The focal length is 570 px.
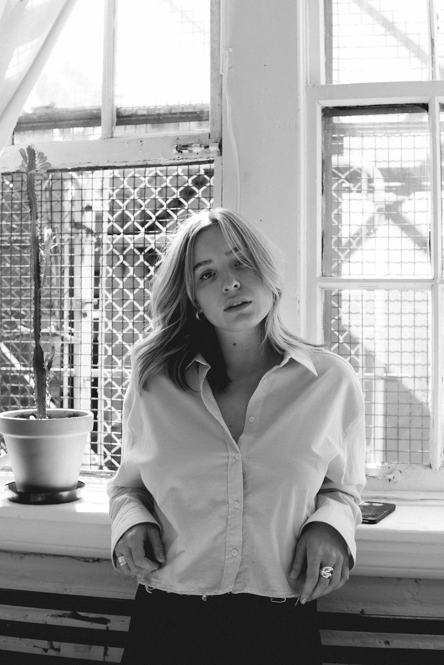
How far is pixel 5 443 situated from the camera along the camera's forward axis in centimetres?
161

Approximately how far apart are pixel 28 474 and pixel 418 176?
1.37 m

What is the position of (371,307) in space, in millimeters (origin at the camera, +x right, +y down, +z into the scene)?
(438, -72, 1667)

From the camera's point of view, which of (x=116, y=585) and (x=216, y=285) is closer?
(x=216, y=285)

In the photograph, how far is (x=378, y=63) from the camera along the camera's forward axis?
1.68 m

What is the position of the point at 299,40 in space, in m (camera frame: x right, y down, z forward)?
(0.22, -0.82, 1.59)

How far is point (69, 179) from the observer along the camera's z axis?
186 centimetres

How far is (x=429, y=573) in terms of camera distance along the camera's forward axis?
4.37 ft

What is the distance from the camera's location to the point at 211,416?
1174 mm

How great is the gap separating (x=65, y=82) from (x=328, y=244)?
3.31 feet

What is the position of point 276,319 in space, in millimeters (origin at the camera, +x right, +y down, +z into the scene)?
(124, -29, 1293)

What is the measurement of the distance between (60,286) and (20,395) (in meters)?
0.39

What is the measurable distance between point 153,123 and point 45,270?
0.60 m

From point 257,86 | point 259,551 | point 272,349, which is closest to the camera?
point 259,551

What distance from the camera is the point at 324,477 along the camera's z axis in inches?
47.6

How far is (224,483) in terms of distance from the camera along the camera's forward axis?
1.11m

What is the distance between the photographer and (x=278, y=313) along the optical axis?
1.29 metres

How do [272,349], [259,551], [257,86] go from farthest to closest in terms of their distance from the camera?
1. [257,86]
2. [272,349]
3. [259,551]

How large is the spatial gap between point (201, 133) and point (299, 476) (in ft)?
3.54

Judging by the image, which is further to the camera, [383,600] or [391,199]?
[391,199]

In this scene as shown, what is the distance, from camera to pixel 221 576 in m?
1.08

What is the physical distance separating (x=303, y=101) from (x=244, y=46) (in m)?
0.22
